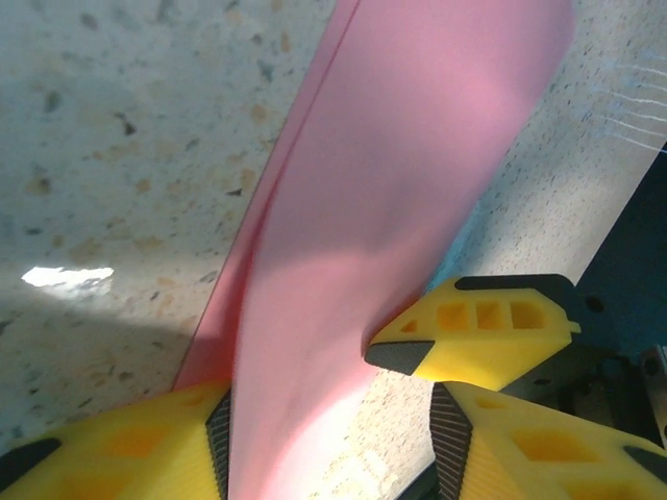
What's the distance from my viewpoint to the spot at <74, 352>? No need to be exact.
64mm.
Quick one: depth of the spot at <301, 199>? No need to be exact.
83mm.
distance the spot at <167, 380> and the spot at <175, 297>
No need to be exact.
21mm.
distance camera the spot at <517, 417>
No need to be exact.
71mm.
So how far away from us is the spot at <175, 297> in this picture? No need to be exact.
73mm.
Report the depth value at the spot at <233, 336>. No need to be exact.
90mm.
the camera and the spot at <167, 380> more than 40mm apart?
Yep.
